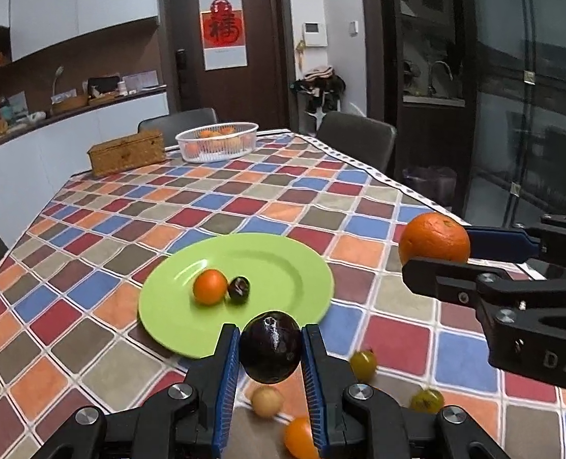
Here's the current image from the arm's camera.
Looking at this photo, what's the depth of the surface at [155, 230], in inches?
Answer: Depth: 20.2 inches.
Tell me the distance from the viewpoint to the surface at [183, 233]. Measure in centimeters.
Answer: That's 49.4 centimeters.
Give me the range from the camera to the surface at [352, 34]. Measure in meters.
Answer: The camera is 1.822 meters from the surface at [352, 34].
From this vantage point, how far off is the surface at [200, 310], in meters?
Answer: Close to 0.326 meters.
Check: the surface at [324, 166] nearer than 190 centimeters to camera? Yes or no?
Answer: Yes.
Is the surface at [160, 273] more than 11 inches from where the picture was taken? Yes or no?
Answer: Yes.
